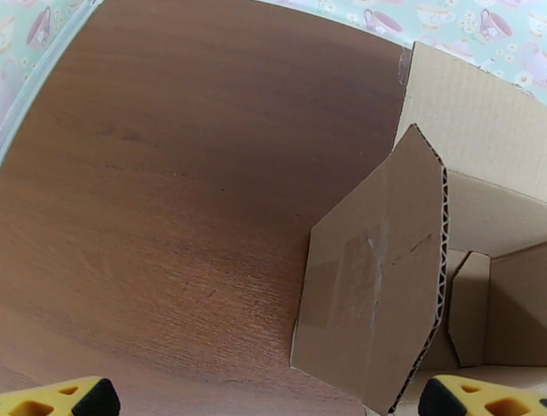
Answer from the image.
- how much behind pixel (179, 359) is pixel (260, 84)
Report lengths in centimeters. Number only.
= 11.3
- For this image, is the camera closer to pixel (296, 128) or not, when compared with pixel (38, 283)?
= Nope.
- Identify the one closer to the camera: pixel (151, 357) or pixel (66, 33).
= pixel (151, 357)
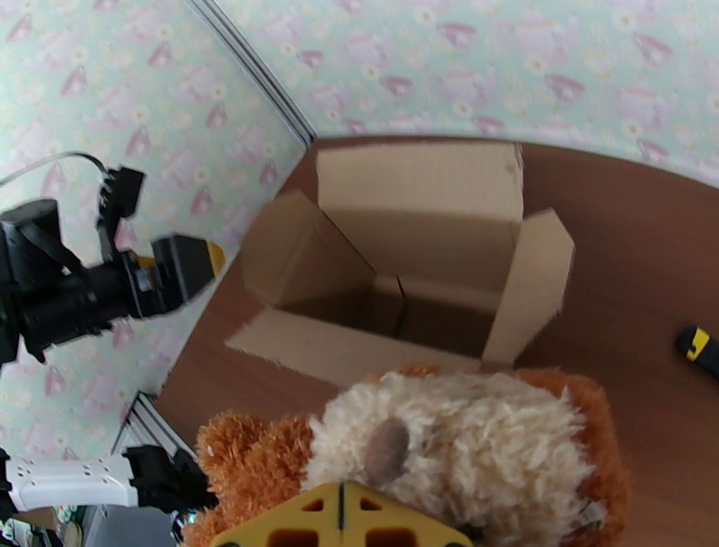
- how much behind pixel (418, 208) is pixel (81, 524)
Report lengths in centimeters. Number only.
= 23.5
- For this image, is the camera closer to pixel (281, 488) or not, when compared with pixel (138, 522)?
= Yep.
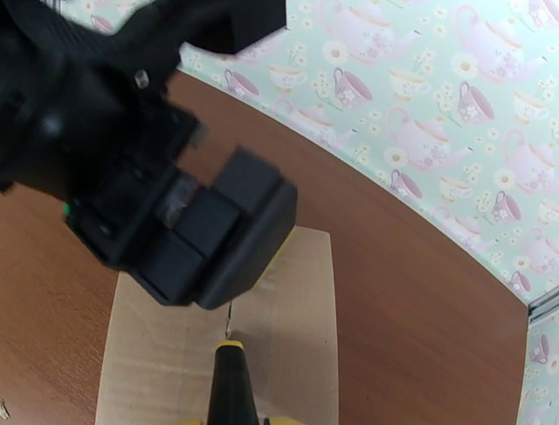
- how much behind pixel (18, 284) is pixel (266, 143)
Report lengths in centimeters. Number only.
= 23.2
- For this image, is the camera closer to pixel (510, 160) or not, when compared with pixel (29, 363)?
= Nope.
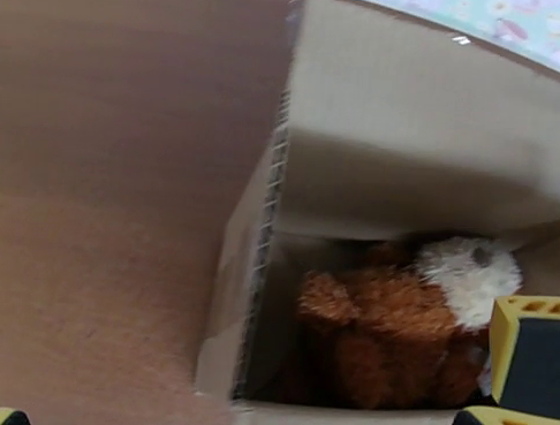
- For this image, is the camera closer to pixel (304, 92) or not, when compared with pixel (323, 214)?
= Yep.
